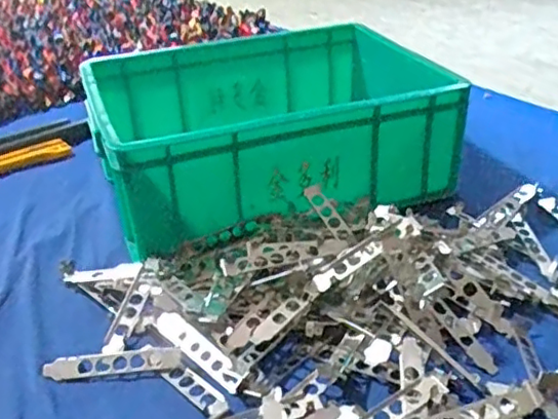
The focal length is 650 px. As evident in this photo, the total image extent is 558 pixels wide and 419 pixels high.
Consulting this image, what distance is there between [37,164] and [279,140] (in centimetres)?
45.4

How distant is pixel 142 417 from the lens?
1.691 feet

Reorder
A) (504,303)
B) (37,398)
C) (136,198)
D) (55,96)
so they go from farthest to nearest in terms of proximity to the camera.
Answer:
1. (55,96)
2. (136,198)
3. (504,303)
4. (37,398)

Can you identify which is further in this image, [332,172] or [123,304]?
[332,172]

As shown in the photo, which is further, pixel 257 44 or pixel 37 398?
pixel 257 44

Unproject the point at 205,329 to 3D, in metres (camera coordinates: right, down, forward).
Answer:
(-0.066, 0.107, 0.581)

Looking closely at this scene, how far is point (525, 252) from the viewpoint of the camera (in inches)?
26.37

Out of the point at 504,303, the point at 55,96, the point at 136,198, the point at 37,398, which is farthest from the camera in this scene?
the point at 55,96

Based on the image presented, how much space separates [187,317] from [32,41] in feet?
3.394

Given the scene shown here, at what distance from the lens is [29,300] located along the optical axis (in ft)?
2.186

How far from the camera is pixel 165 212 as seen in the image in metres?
0.674

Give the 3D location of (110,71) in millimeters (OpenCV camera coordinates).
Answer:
(-227, -186, 872)

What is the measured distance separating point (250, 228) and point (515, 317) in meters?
0.283

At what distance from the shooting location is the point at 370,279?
605mm

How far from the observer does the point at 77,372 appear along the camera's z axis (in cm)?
55.9

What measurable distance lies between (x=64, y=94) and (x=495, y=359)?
35.95 inches

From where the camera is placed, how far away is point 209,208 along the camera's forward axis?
68.7cm

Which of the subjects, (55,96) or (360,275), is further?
(55,96)

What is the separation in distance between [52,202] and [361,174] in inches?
15.81

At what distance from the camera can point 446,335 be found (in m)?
0.561

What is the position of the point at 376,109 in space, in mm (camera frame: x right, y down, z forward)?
(105, -108, 692)

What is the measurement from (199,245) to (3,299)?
0.205 meters

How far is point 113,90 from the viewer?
88.1cm
